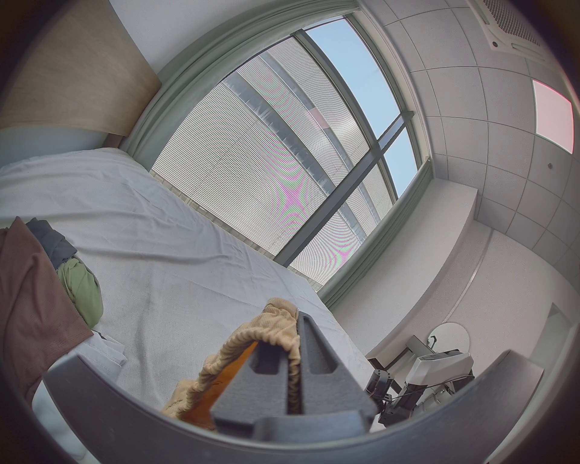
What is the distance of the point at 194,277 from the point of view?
0.461m

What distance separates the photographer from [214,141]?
935mm

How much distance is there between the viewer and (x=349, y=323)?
172.8cm

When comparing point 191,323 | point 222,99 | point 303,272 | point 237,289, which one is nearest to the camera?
point 191,323

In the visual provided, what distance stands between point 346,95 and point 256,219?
4.769 feet

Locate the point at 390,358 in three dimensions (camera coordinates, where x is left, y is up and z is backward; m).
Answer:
(-1.442, -1.800, -1.602)

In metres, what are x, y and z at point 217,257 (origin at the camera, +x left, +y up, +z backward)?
(0.335, -0.117, -0.690)

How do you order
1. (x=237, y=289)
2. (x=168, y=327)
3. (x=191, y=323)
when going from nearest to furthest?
(x=168, y=327), (x=191, y=323), (x=237, y=289)

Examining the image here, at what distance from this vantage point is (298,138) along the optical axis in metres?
1.186

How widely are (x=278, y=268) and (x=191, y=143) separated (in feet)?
3.780

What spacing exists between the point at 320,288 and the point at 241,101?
79.76 inches

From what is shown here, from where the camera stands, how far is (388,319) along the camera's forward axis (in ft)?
4.884

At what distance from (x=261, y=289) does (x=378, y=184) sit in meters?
1.773

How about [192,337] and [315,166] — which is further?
[315,166]

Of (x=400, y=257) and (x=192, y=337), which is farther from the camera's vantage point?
(x=400, y=257)

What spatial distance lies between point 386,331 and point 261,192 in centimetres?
198.3

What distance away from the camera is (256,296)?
66.2 centimetres

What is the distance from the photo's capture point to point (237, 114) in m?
0.921

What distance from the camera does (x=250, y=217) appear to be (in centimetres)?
128.0

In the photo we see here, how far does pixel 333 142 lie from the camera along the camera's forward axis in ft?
4.385

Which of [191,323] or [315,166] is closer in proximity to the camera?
[191,323]

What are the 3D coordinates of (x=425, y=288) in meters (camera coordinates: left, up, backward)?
(-1.579, -0.647, -1.392)

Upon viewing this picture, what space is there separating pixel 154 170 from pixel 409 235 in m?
2.835
